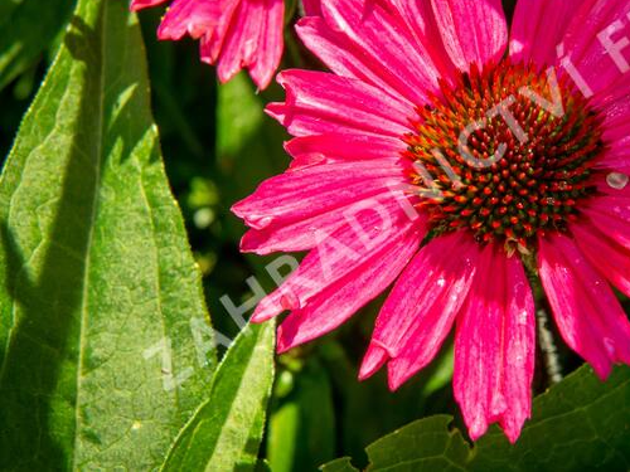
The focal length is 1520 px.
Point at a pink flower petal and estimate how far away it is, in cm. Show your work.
Position in the image: (497, 348)
Endpoints: (476, 438), (499, 249)
Size in pixels = sqrt((499 - 476)^2 + (438 - 249)^2) = 190 px
Physical size: about 3.1 cm
Distance = focal length * physical size / size in pixels = 1520 * 3.1 / 190 = 24.8 cm
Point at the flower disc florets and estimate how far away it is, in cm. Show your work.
Position in the image: (505, 154)
Endpoints: (420, 189), (594, 116)
Size in pixels = sqrt((594 - 420)^2 + (189 - 116)^2) = 189 px
Physical size: about 3.3 cm
Distance = focal length * physical size / size in pixels = 1520 * 3.3 / 189 = 26.5 cm
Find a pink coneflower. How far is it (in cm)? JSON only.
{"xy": [505, 164], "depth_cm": 26.9}
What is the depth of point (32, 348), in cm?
25.5
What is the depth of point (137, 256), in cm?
26.2
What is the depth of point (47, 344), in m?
0.256
